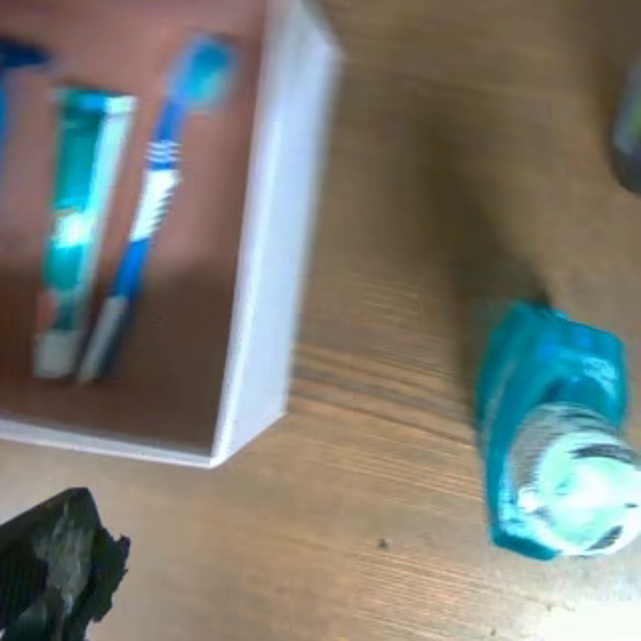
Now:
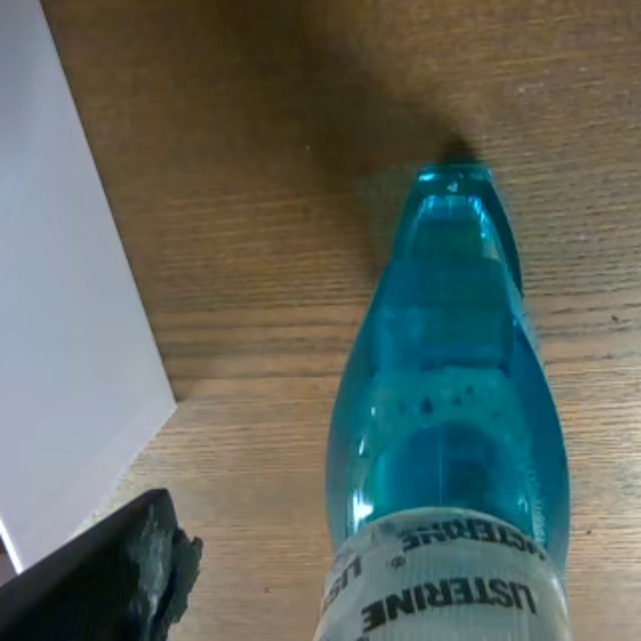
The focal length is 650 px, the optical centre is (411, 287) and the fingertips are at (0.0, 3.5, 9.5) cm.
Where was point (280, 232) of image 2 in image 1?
[410, 314]
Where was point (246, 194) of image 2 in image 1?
[398, 283]
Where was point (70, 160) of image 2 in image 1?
[300, 222]
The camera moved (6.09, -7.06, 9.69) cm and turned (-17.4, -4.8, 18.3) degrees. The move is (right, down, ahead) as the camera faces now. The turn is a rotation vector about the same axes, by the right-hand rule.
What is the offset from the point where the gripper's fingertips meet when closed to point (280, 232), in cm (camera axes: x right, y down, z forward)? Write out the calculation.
In image 1: (410, 314)
Lens distortion: small
With the camera's turn undone = (410, 314) rotated by (17.4, 4.8, -18.3) degrees = (442, 106)
Disparity in x = 442 - 280 = 162 px
Pixels from centre = 442 - 411 = 31 px
Depth = (focal length · move right - pixels from centre · move ahead) / disparity = (650 · 6.09 - 31 · 9.69) / 162 = (3958.5 - 300.39) / 162 = 3658.11 / 162 = 22.6 cm
Right of the camera = (x - centre x) · depth / focal length = (280 - 411) · 22.6 / 650 = -4.6 cm
Down from the camera = (y - centre y) · depth / focal length = (232 - 287) · 22.6 / 650 = -1.9 cm
From the fingertips = (right, down, depth) - fingertips = (-4.6, -1.9, 22.6) - (0.0, 3.5, 9.5) = (-4.6, -5.4, 13.1) cm
If I closed now, would that point be between the fingertips? no
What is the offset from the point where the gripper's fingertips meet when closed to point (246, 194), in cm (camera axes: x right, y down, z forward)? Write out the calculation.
In image 1: (398, 283)
Lens distortion: small
With the camera's turn undone = (398, 283) rotated by (17.4, 4.8, -18.3) degrees = (419, 78)
Disparity in x = 419 - 246 = 173 px
Pixels from centre = 419 - 411 = 8 px
Depth = (focal length · move right - pixels from centre · move ahead) / disparity = (650 · 6.09 - 8 · 9.69) / 173 = (3958.5 - 77.52) / 173 = 3880.98 / 173 = 22.4 cm
Right of the camera = (x - centre x) · depth / focal length = (246 - 411) · 22.4 / 650 = -5.7 cm
Down from the camera = (y - centre y) · depth / focal length = (194 - 287) · 22.4 / 650 = -3.2 cm
From the fingertips = (right, down, depth) - fingertips = (-5.7, -3.2, 22.4) - (0.0, 3.5, 9.5) = (-5.7, -6.7, 12.9) cm
If I closed now, would that point be between the fingertips? no
